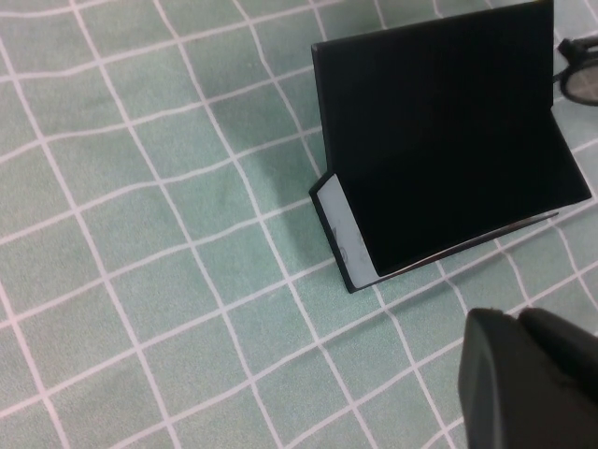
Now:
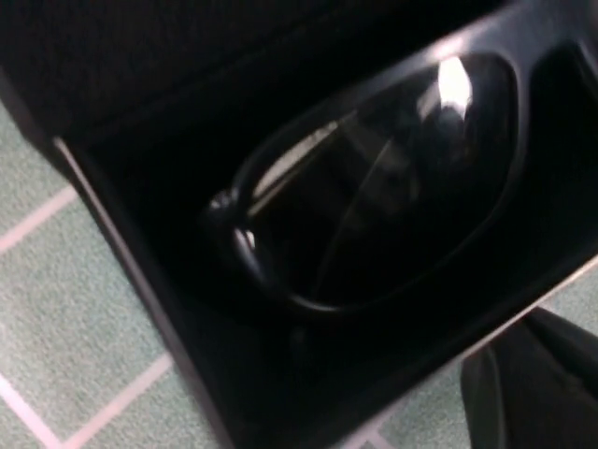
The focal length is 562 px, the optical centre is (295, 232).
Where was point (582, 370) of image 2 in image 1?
on the gripper
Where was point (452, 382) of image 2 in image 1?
[440, 293]
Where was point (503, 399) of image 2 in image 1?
on the gripper
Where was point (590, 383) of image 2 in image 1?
on the gripper
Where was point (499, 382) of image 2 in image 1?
on the gripper
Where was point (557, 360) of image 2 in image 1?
on the gripper
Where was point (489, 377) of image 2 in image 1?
on the gripper
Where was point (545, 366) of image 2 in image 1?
on the gripper
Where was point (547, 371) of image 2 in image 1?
on the gripper
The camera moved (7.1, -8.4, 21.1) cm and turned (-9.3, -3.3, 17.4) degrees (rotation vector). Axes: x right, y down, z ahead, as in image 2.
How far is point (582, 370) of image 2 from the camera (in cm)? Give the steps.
In image 1: it moves with the camera, so can't triangulate
Estimated depth ≈ 8.4 cm
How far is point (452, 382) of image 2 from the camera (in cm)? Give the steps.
In image 1: (440, 293)
Lens distortion: small
Without the rotation = (440, 293) rotated by (9.3, 3.3, -17.4) degrees = (473, 151)
Parallax in y = 151 − 382 = -231 px
Pixels from centre = 151 − 232 = -81 px
Depth = (focal length × move down − pixels from centre × move ahead) / parallax = (562 × (-8.4) − (-81) × 21.1) / (-231) = (-4720.8 − (-1709.1)) / (-231) = -3011.7 / (-231) = 13.0 cm
